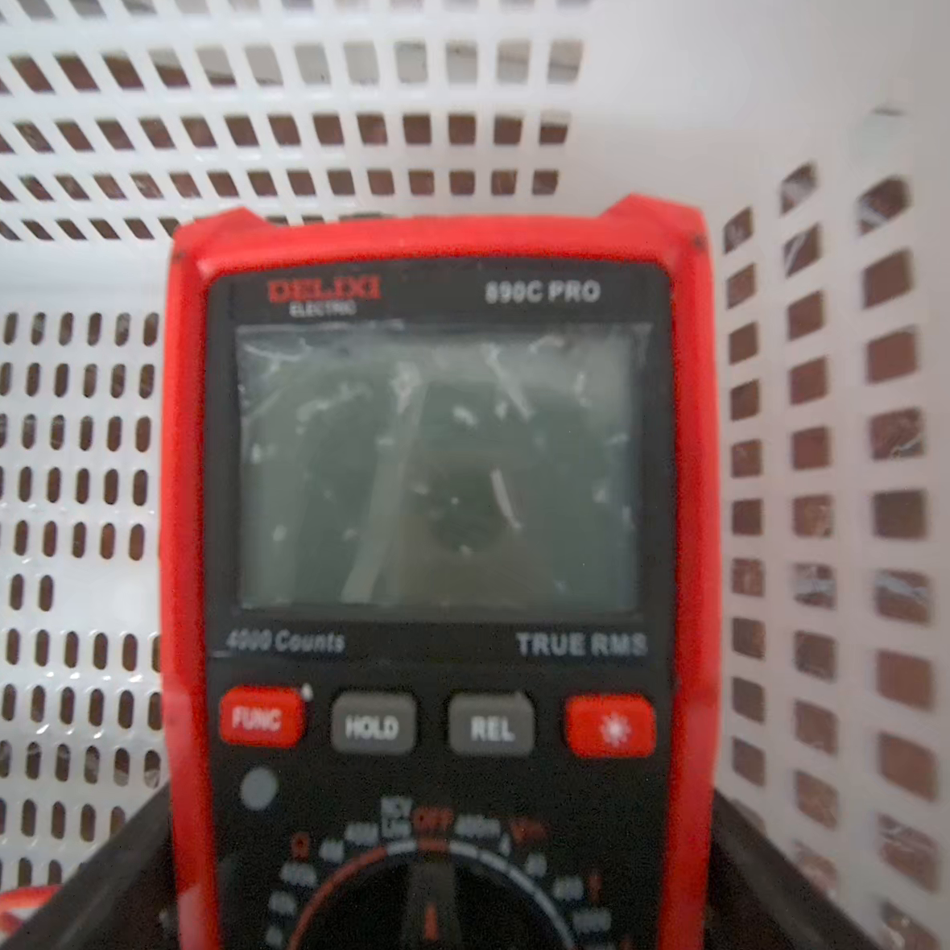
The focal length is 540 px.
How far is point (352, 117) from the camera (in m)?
0.110
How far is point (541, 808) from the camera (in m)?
0.071
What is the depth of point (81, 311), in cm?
17.3
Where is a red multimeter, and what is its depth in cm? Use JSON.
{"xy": [442, 457], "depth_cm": 7.4}
